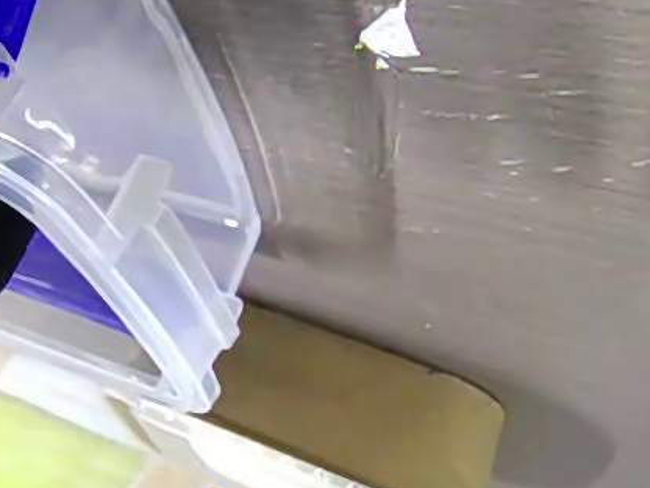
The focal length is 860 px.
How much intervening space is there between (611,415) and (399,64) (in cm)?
16.4

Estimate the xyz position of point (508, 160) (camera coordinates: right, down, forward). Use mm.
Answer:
(41, -19, 210)

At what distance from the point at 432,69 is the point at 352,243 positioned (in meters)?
0.091

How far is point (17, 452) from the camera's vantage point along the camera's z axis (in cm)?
59.5

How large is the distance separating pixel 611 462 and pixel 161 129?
21.9cm

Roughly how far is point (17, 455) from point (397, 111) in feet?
1.605

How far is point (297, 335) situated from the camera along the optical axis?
338 mm

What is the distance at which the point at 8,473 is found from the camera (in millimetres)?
584

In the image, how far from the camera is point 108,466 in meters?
0.568

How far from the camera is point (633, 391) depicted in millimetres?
283

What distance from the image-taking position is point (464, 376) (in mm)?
325

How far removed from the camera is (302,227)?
0.919 ft

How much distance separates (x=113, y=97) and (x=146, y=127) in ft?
0.041

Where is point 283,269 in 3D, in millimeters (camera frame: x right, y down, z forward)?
(-16, 10, 312)

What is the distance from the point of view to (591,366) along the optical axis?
0.281 m

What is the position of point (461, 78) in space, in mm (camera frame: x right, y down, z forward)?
(28, -35, 193)

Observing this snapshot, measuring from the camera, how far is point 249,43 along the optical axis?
0.209 m
